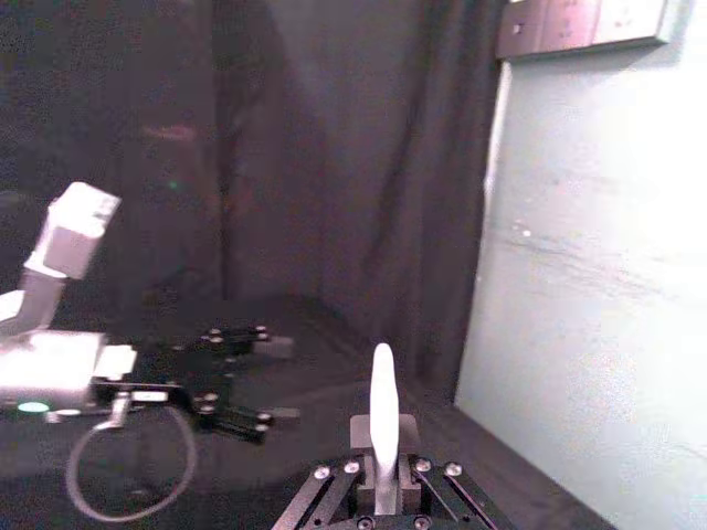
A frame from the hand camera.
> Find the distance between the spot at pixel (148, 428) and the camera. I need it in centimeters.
45.3
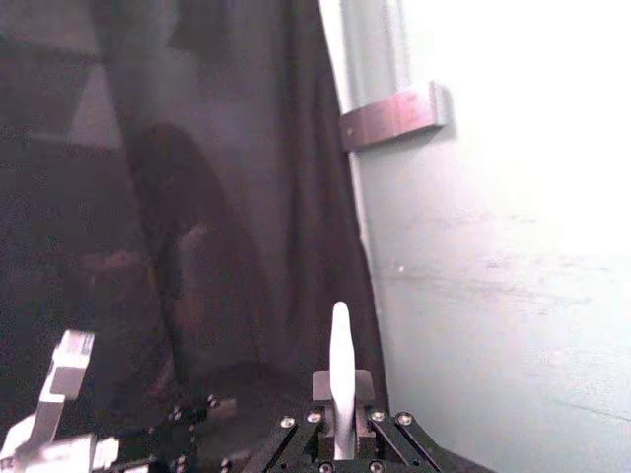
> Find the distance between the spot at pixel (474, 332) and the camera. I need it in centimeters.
79.0
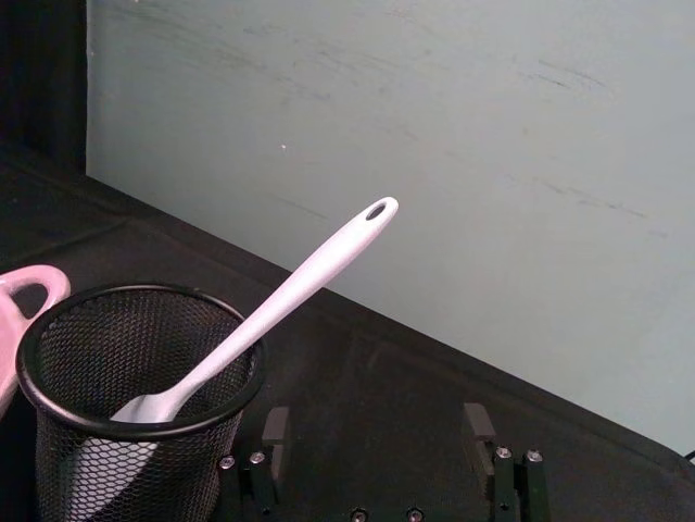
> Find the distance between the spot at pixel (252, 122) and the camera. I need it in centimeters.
73.2
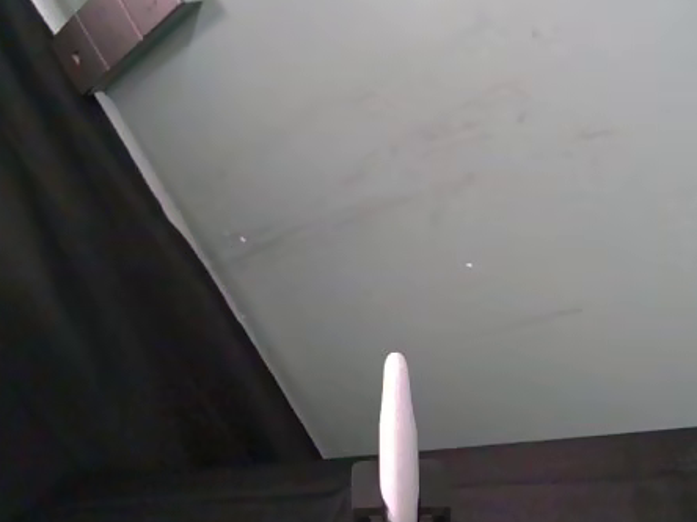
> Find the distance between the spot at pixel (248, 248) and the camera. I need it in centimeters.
92.5
